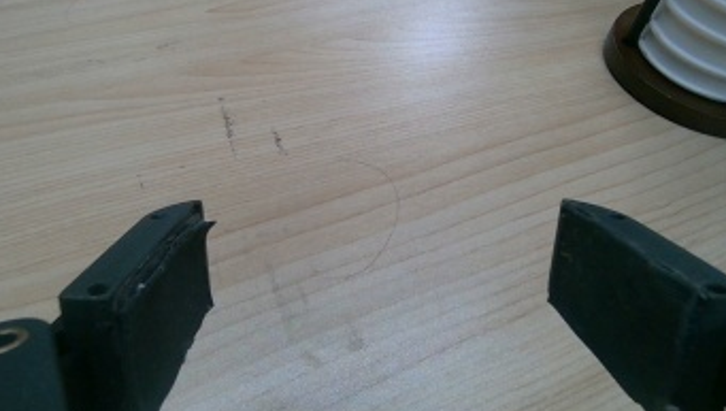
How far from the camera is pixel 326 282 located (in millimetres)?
175

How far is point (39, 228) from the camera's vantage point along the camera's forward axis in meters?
0.179

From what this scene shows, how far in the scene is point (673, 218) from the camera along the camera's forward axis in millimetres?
203

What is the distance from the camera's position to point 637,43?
9.95 inches

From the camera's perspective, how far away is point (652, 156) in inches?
8.84

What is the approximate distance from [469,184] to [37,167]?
19.3 cm

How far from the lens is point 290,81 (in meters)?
0.240

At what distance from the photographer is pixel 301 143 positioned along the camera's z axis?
0.215 m

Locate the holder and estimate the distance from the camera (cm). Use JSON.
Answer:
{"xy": [673, 94], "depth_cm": 23.4}

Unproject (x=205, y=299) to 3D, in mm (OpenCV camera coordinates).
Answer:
(-32, 19, 91)

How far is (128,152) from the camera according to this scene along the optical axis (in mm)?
205

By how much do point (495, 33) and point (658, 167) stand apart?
0.117m

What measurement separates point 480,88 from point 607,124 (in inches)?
2.53

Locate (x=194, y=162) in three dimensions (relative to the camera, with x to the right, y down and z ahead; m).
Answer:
(-0.076, -0.019, 0.204)

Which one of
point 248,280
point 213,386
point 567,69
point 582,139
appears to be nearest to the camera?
point 213,386

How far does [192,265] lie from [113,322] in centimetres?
2.3

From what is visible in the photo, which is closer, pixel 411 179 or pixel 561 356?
pixel 561 356

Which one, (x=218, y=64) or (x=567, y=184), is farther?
(x=218, y=64)
